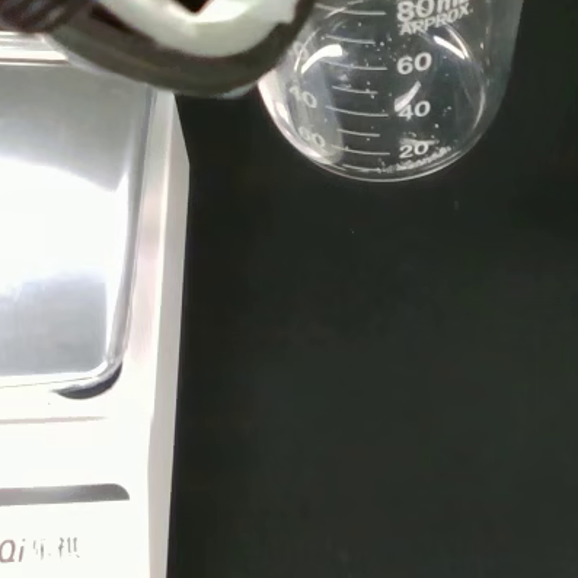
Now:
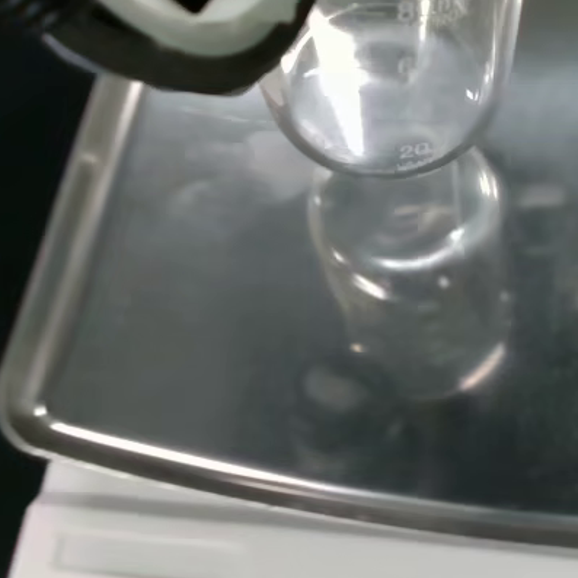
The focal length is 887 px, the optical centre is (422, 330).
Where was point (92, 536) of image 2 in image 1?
out of view
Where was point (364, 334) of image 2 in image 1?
out of view
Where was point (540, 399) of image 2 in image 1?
out of view
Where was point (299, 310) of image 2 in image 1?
out of view
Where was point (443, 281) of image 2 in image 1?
out of view
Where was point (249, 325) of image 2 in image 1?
out of view
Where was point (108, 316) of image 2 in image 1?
out of view
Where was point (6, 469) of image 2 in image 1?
out of view
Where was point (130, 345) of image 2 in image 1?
out of view
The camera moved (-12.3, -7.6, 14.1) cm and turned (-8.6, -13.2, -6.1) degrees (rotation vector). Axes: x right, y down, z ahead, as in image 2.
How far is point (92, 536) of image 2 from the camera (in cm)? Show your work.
Match in image 1: out of view, so can't triangulate
Depth ≈ 19.2 cm
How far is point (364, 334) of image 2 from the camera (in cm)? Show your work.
Match in image 1: out of view, so can't triangulate
Depth ≈ 19.0 cm
